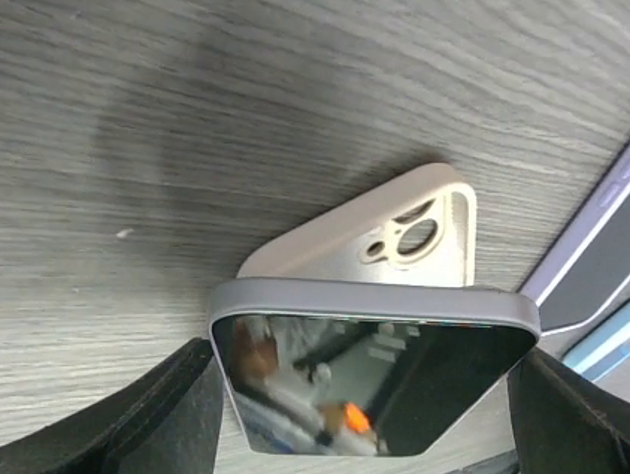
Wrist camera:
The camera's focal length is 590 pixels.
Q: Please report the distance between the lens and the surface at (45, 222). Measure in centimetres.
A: 12.7
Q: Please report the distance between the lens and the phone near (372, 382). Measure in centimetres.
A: 13.7
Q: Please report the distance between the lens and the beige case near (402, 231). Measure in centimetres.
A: 16.9
